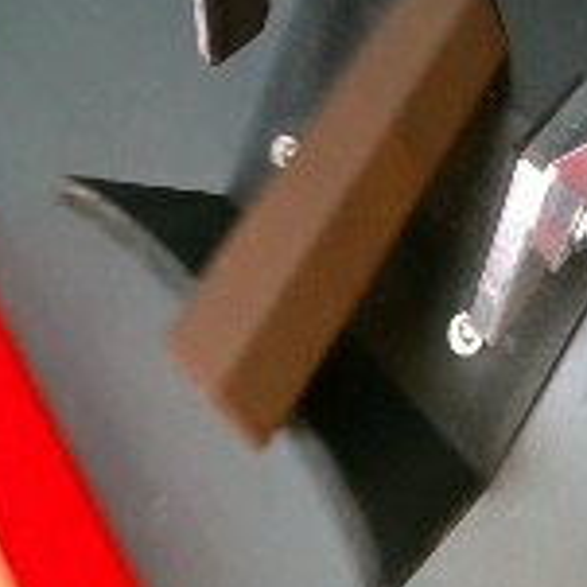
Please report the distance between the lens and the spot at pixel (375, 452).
15.5 centimetres
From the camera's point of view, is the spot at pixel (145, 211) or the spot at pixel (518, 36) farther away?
the spot at pixel (145, 211)
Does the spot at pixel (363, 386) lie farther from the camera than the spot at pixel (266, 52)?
no
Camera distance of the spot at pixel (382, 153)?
13.8 centimetres
